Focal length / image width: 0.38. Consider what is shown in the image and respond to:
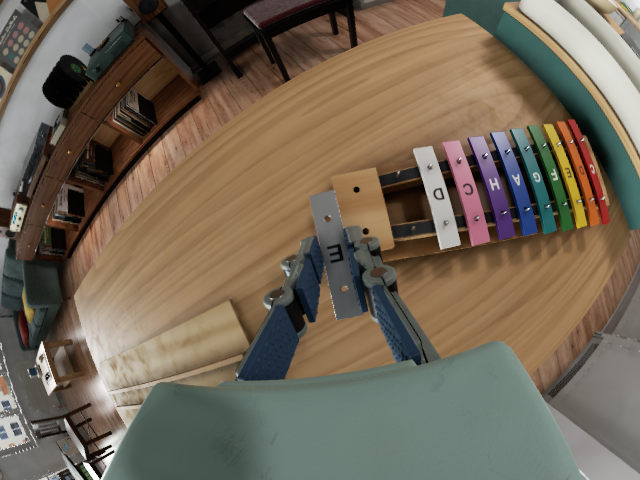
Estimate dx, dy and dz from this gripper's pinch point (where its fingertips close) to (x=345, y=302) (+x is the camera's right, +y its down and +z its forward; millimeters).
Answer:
(10, 36, 12)

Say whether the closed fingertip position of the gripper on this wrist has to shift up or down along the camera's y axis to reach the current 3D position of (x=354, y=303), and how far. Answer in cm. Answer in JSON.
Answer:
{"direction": "down", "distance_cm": 3.7}

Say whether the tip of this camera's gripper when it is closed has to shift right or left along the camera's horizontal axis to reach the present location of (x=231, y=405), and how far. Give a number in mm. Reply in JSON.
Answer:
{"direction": "left", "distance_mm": 29}

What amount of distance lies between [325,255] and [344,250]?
0.016 metres

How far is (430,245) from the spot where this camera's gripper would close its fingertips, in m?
0.137

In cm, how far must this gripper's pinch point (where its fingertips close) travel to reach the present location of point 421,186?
15.7

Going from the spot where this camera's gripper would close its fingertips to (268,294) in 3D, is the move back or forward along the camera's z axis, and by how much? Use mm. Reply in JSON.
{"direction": "back", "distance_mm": 51}

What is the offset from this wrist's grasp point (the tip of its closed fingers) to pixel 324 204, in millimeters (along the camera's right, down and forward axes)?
(-6, -41, 26)

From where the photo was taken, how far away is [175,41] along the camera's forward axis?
113.7 cm

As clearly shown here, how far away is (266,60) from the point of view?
1348mm

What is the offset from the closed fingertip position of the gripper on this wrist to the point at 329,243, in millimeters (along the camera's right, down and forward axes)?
(-2, -9, 21)

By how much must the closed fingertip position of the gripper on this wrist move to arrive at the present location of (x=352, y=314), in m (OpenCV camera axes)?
(0.016, 0.046, 0.010)

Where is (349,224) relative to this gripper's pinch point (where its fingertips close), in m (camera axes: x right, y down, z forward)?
(0.020, -0.027, 0.068)

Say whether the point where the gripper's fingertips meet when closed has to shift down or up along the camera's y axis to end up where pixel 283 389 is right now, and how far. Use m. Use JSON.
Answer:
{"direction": "down", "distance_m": 0.020}

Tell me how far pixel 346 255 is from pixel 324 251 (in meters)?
0.018

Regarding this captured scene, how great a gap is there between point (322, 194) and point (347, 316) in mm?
101

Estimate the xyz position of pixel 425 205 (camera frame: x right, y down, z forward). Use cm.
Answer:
(12.0, -3.9, 25.4)

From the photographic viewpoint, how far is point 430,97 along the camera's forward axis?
0.282 metres

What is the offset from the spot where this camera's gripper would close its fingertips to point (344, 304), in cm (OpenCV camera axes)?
(0.9, 3.8, 1.2)

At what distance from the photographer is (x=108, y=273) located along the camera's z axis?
366mm
